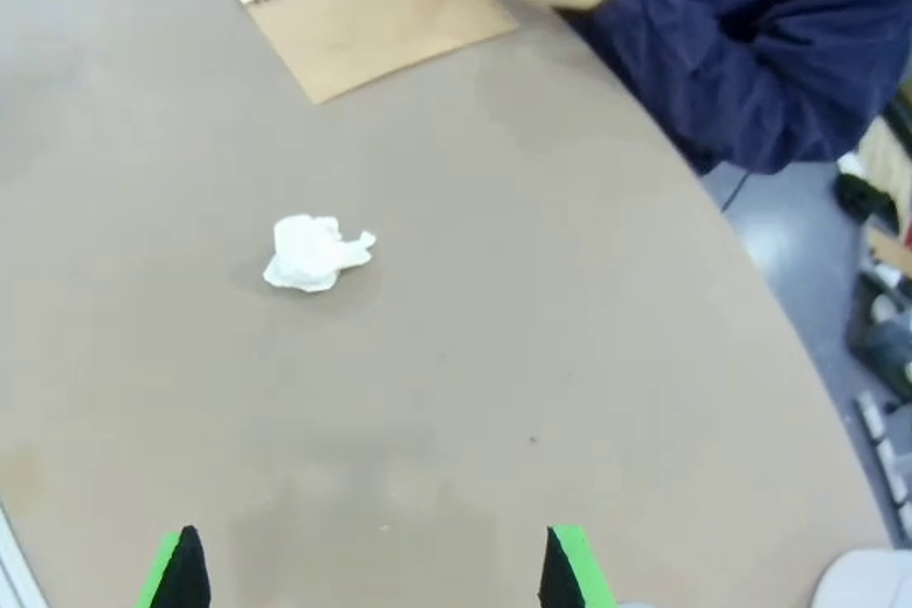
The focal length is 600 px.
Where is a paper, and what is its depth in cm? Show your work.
Position in the image: (311, 253)
Edge pixels: (275, 245), (362, 265)
Span in pixels = √((362 - 275)² + (265 - 245)²) = 89 px
Actual span ≈ 6.0 cm
Depth = focal length · actual span / span in pixels = 600 · 6.0 / 89 = 40.4 cm
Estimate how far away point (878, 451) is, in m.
1.300
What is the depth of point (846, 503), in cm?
39.0
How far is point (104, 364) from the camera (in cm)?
38.4
